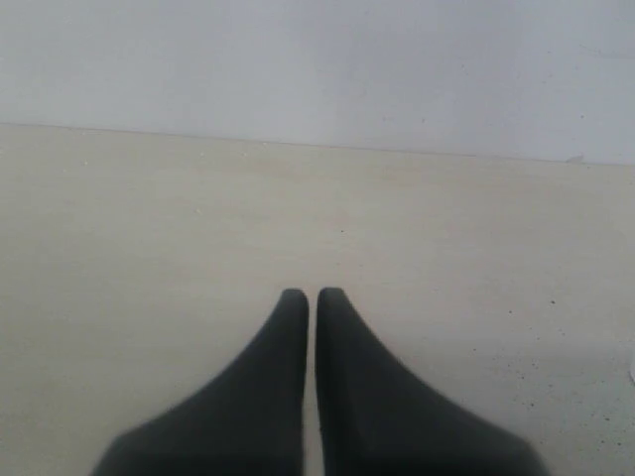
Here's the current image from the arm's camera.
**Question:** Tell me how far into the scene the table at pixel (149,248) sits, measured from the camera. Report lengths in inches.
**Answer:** The depth is 18.3in.

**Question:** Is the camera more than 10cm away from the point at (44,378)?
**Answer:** Yes.

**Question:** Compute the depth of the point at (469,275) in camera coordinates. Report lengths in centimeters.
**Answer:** Maybe 45.4cm.

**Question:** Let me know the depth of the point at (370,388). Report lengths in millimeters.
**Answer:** 72mm or so.

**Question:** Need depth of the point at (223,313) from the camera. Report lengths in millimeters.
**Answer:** 394mm.

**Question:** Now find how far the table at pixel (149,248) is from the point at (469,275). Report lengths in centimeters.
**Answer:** ~30.2cm

